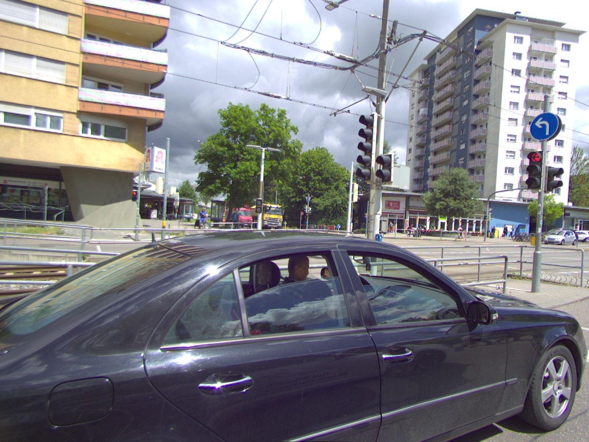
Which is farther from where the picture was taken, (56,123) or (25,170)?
(25,170)

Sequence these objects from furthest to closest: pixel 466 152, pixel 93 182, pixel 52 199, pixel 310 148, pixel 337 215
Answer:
pixel 466 152
pixel 310 148
pixel 337 215
pixel 52 199
pixel 93 182

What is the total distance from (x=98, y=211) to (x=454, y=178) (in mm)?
41240

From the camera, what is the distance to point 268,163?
112 feet

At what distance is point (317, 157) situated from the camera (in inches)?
2485

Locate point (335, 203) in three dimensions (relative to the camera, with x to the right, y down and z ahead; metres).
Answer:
(6.86, -2.74, 59.20)

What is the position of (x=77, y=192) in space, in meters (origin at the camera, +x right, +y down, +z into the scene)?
(-13.66, -1.73, 23.63)

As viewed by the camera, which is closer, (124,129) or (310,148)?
(124,129)

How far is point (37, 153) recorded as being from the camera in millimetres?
21731

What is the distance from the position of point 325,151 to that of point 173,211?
27573 mm

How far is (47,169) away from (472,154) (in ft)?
222

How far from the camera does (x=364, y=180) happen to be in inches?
294

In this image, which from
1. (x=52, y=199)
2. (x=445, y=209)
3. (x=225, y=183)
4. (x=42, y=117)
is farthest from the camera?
(x=445, y=209)

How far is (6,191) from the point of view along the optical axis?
80.4ft

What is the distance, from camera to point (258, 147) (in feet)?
99.2

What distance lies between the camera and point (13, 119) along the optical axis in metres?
21.6

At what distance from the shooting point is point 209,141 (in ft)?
95.2

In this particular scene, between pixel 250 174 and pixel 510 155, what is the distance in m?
52.2

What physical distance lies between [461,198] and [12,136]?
4557cm

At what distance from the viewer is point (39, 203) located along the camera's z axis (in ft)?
83.1

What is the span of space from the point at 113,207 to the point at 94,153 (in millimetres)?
3429

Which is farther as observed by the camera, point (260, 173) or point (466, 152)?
point (466, 152)

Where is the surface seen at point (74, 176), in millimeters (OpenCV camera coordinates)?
(-13786, -2655, 23590)
